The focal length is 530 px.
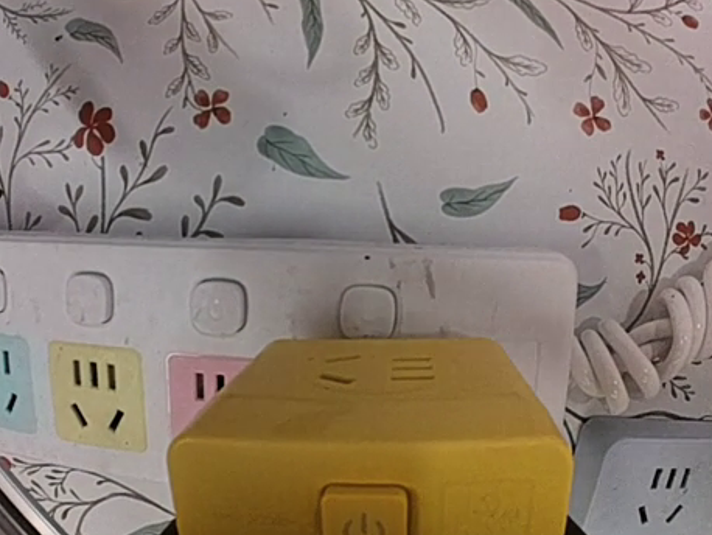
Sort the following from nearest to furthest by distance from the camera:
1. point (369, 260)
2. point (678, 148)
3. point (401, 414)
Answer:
1. point (401, 414)
2. point (369, 260)
3. point (678, 148)

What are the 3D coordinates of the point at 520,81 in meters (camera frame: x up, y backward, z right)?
(0.063, -0.168, 0.056)

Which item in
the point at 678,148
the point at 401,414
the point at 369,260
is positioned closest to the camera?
the point at 401,414

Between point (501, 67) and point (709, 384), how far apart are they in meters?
0.147

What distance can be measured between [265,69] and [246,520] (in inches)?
5.69

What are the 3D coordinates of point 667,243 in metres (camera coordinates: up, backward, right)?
(0.008, -0.171, 0.114)

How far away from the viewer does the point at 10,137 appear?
0.173m

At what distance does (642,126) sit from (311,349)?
0.142 metres

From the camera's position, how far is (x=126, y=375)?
14.8 cm

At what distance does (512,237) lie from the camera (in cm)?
17.2

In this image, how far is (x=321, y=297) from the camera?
0.145 metres

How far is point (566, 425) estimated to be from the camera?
0.580 ft

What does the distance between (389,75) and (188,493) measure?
0.143m

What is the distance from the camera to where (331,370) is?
102 mm

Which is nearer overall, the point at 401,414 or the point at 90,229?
the point at 401,414

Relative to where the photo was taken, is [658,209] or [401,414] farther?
[658,209]

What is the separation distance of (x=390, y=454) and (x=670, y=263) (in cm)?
15.4

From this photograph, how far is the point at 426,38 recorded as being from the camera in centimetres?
16.8

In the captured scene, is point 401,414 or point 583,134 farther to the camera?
point 583,134

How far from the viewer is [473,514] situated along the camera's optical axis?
0.068 metres

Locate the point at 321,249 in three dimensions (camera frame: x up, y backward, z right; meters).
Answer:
(0.005, -0.145, -0.010)

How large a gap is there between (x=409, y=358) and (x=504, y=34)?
122 millimetres

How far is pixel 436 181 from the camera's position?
171mm
